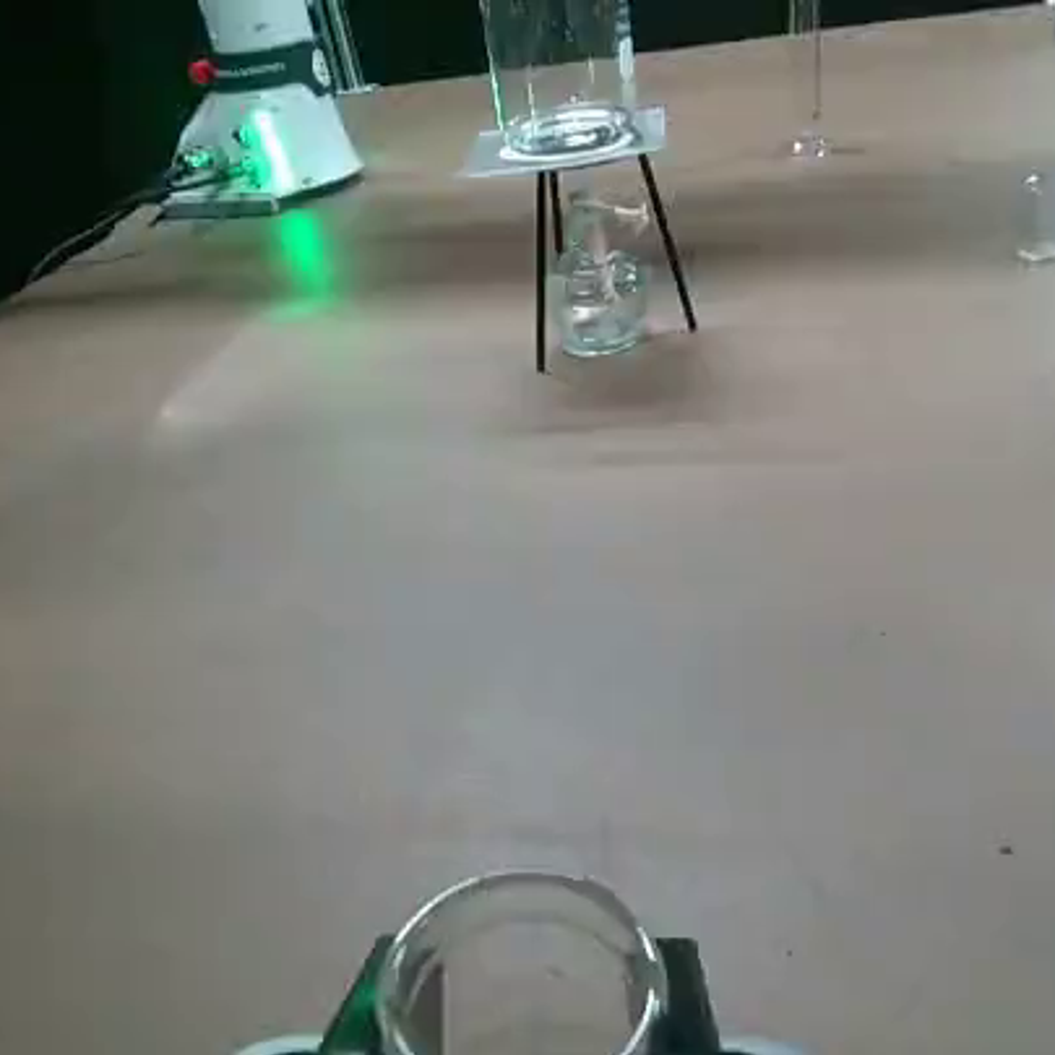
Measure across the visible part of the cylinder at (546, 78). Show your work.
True size ≈ 8.3 cm
Edge pixels: (493, 80), (631, 75)
Size in pixels = √((631 − 493)² + (80 − 75)²) = 138 px
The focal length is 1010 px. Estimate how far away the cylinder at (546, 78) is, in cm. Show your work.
Depth = focal length × true size / size in pixels = 1010 × 8.3 / 138 = 60.7 cm
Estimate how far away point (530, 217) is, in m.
0.97
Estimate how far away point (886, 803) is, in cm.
34.7
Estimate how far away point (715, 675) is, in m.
0.41
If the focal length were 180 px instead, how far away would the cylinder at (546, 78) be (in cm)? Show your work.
Depth = focal length × true size / size in pixels = 180 × 8.3 / 138 = 10.8 cm
